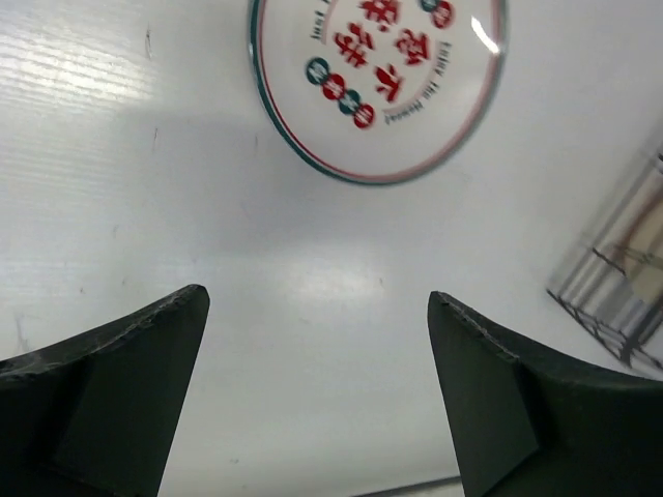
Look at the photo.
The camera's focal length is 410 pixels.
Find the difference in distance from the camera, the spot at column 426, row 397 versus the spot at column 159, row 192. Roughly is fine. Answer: 175 mm.
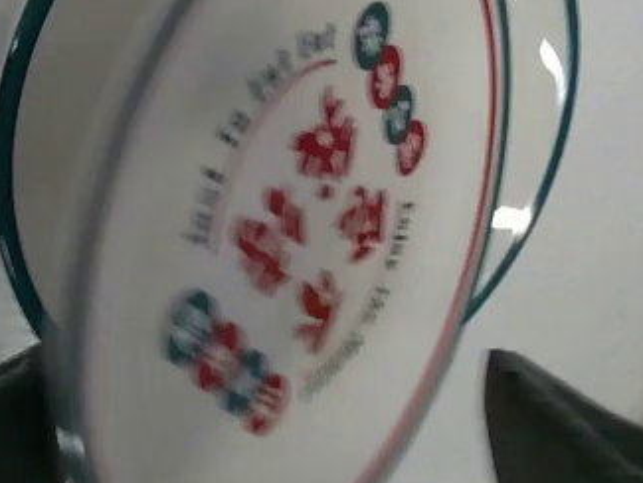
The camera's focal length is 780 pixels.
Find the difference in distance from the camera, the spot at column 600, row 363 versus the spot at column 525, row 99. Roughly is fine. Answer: 110 mm.
